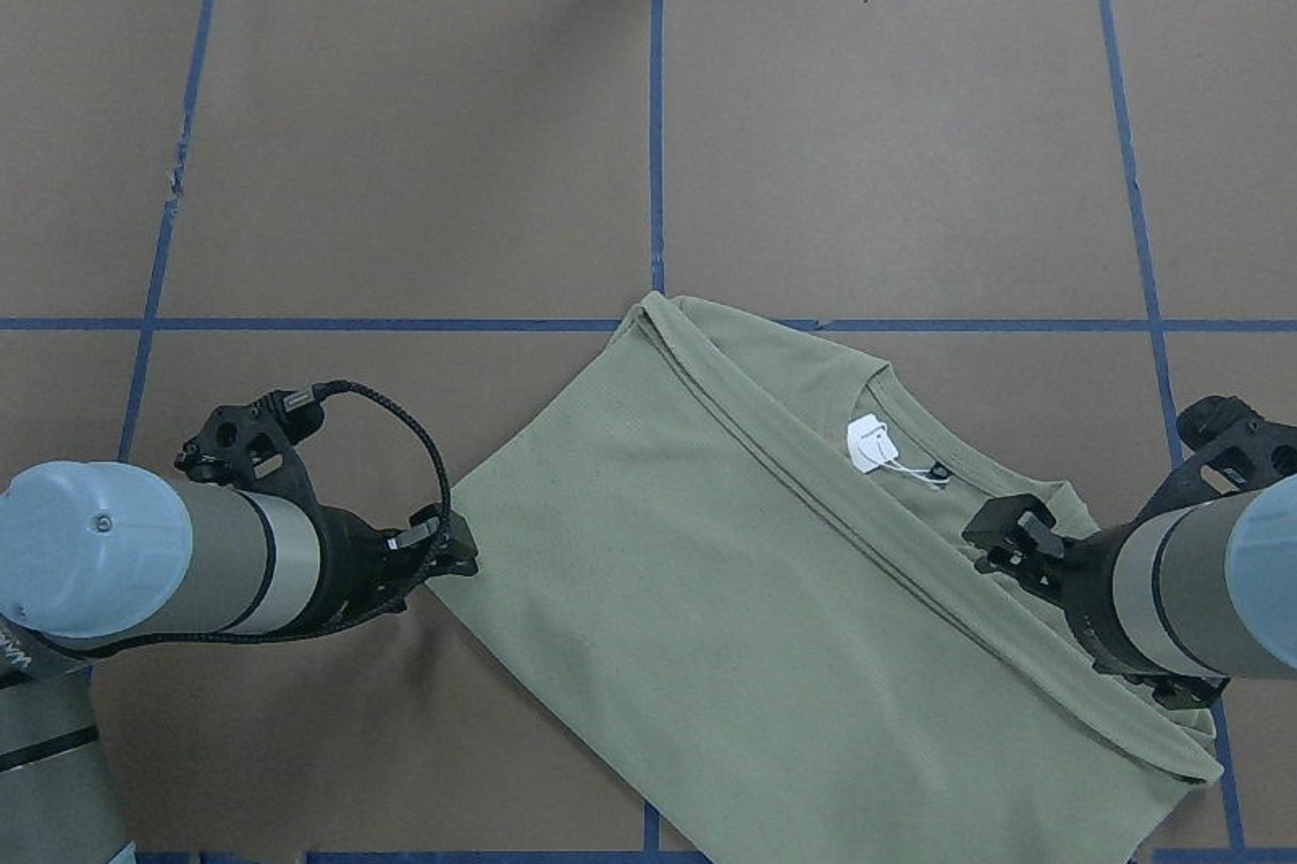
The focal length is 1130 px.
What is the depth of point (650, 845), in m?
0.760
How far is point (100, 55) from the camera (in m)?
0.983
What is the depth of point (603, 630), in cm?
79.6
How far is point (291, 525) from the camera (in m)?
0.593
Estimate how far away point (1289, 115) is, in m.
0.978
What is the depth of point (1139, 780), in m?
0.766
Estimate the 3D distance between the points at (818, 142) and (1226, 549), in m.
0.632
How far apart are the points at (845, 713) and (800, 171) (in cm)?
45.0
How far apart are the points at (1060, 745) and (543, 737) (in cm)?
35.9
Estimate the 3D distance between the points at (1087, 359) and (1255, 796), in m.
0.341
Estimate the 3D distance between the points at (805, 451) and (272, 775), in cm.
44.1
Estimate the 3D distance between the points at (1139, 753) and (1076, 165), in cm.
49.0
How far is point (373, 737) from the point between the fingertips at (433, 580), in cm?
11.6
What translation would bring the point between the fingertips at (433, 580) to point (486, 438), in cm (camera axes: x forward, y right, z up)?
7.1, 2.5, 10.1
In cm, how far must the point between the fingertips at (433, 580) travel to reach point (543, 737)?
13.4
